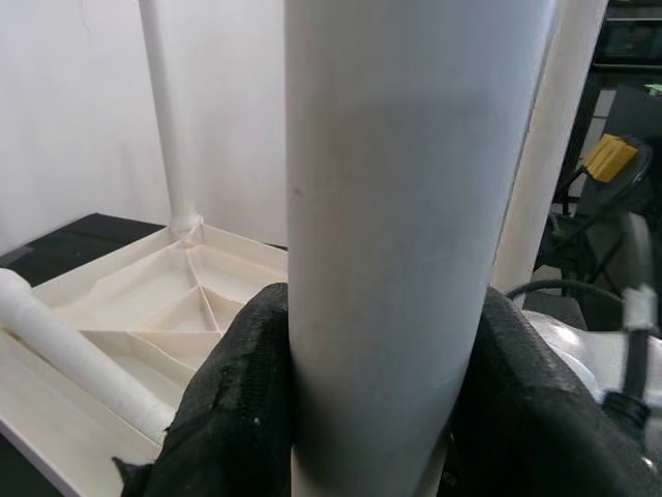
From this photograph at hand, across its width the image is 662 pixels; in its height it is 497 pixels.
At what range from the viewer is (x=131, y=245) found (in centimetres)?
58.1

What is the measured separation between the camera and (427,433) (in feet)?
0.220

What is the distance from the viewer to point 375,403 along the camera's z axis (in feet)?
0.205

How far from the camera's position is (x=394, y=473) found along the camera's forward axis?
2.69 inches

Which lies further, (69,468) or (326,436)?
(69,468)

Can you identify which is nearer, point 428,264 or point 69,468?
point 428,264

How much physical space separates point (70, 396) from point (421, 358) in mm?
413

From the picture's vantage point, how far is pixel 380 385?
0.061 m

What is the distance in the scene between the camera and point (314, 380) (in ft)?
0.214

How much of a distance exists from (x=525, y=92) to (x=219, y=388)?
0.189 ft

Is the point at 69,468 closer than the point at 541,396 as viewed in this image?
No

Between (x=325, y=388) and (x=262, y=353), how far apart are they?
0.036ft

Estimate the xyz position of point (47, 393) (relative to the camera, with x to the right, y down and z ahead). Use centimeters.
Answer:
(-25.3, 13.2, 37.4)

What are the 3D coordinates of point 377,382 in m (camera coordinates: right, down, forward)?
(0.006, 0.020, 0.061)

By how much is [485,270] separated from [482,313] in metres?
0.013

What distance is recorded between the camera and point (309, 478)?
0.074m

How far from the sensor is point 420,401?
64 millimetres

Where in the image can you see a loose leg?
(71, 341)
